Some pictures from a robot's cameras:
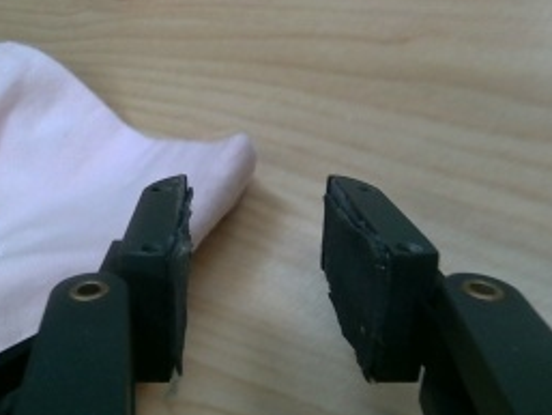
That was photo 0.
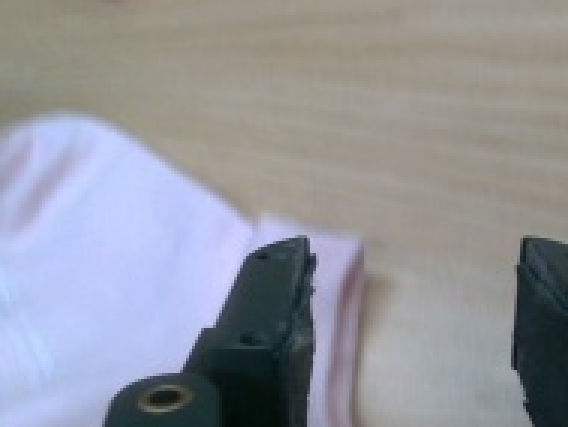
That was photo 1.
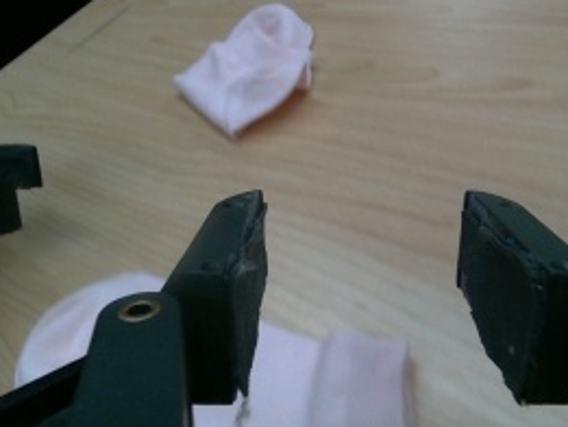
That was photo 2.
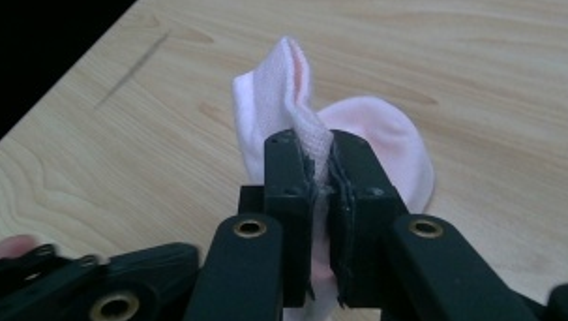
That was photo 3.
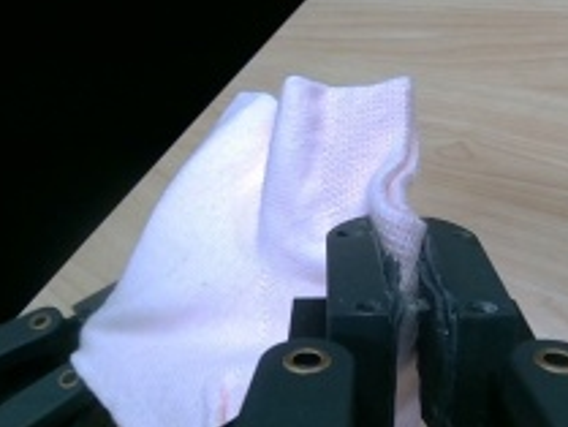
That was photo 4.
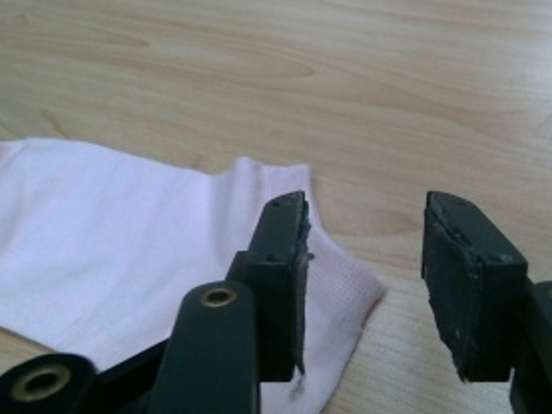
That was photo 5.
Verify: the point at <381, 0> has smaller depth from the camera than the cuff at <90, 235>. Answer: Nope.
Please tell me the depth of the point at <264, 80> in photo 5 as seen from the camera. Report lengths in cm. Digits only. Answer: 20.7
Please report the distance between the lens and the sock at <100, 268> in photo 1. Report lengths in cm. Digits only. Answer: 19.2
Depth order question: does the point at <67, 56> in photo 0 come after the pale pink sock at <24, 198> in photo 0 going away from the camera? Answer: Yep.
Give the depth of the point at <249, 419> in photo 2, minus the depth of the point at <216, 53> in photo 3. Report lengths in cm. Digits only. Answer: -13.2
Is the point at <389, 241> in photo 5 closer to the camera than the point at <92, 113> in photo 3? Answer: Yep.
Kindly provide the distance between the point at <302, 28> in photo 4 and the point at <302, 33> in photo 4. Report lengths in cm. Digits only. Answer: 0.7
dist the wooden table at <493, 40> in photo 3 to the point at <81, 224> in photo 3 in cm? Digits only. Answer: 27.3
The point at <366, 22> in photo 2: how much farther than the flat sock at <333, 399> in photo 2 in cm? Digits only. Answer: 14.6
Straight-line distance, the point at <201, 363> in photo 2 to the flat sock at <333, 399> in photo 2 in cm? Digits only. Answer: 10.3
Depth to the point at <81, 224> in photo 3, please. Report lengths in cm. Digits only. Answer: 26.1
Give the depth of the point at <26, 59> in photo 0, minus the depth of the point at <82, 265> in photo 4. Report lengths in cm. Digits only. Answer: -22.0
